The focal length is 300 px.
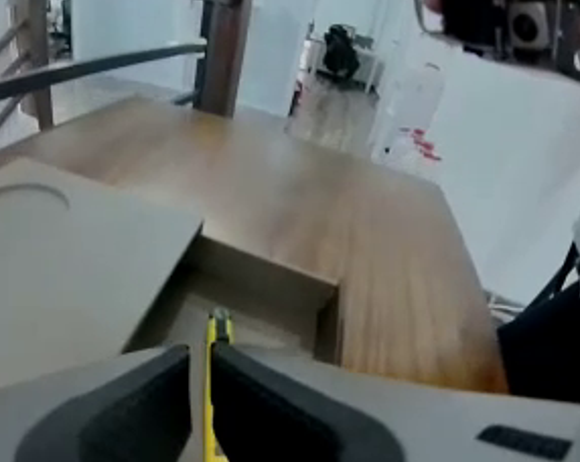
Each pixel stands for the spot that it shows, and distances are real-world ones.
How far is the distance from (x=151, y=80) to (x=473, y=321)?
3730 millimetres

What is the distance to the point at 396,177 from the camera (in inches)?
19.97

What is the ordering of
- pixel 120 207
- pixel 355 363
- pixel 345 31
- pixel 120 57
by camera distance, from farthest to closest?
pixel 345 31 > pixel 120 57 > pixel 355 363 > pixel 120 207

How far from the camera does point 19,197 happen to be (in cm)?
16.6

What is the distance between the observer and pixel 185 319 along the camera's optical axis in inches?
7.87

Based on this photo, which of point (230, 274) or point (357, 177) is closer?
point (230, 274)

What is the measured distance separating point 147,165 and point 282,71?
3.00 metres

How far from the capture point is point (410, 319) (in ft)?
0.89

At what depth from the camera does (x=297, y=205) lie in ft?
1.18

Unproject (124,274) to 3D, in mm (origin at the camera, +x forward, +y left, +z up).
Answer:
(155, 92, -27)

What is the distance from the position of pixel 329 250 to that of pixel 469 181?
172.1 centimetres

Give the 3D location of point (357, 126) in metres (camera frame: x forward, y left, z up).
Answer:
(3.589, -0.838, 1.214)

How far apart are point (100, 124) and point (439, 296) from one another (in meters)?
0.50

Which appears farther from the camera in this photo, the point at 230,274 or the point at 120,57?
the point at 120,57

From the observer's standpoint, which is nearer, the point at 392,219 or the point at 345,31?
the point at 392,219

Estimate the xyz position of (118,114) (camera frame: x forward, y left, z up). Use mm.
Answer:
(435, 282, 199)

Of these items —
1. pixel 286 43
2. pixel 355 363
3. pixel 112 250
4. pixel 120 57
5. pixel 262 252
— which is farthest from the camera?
pixel 286 43

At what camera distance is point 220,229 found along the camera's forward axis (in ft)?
0.94

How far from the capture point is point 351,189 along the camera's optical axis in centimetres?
42.8

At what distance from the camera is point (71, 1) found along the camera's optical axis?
2.30 meters

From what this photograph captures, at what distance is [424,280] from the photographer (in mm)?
318

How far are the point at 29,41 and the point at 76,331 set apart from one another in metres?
2.19

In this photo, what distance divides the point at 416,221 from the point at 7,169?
1.513ft
